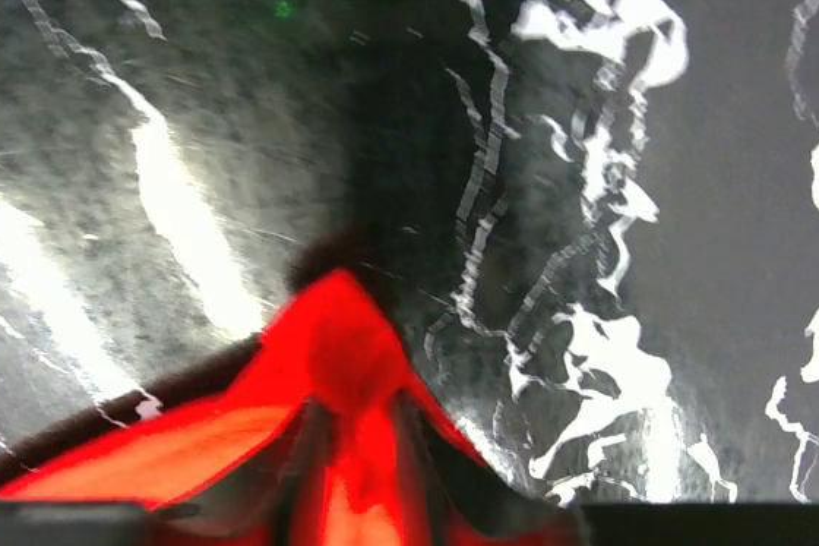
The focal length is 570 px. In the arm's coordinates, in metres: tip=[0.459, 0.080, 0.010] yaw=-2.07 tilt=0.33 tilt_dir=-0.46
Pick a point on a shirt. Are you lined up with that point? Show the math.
Shirt: pixel (341, 341)
Spot straight below the gripper: (354, 407)
Error right in the image ≈ -0.003 m
Error up in the image ≈ 0.022 m
Image right, in the arm's axes = (cos(yaw), sin(yaw)) = (cos(-2.07), sin(-2.07)) = (-0.479, -0.878)
Image up, in the arm's axes = (-sin(yaw), cos(yaw)) = (0.878, -0.479)
Move = error right · image right + error up · image up = -0.003 · (-0.479, -0.878) + 0.022 · (0.878, -0.479) = (0.021, -0.008) m
Target = tip + move = (0.459, 0.080) + (0.021, -0.008) = (0.480, 0.072) m
Length of the move = √(0.021² + (-0.008)²) = 0.022 m
Lined up (within 0.02 m)? 0.022 ≥ 0.02, so no
